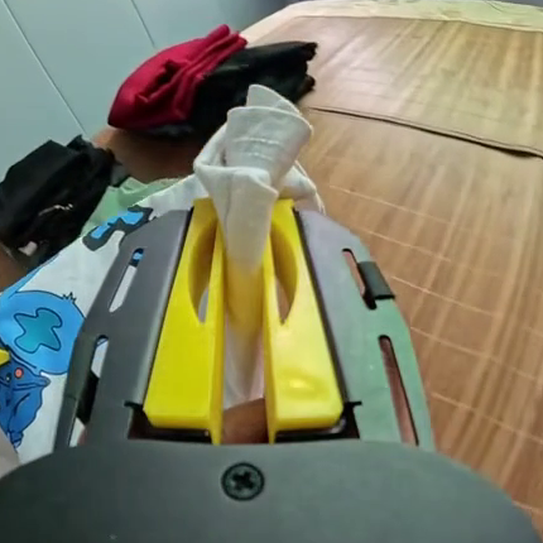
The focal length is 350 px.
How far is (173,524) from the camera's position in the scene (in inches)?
1.77

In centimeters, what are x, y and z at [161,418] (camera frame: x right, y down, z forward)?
(-2.1, 2.9, 6.4)

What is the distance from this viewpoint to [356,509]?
0.048m

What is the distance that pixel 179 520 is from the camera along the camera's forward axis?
45 millimetres

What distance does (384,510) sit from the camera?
1.87 inches

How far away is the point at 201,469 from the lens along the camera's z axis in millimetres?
51

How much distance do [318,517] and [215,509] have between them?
0.050ft

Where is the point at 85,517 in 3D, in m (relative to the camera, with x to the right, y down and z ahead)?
(-0.027, 0.039, 0.043)

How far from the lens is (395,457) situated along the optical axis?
0.054 meters

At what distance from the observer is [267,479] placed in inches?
2.01

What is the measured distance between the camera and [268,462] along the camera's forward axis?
53 millimetres

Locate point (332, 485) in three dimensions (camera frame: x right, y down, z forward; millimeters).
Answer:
(10, 34, 50)

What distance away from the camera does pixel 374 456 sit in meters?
0.054
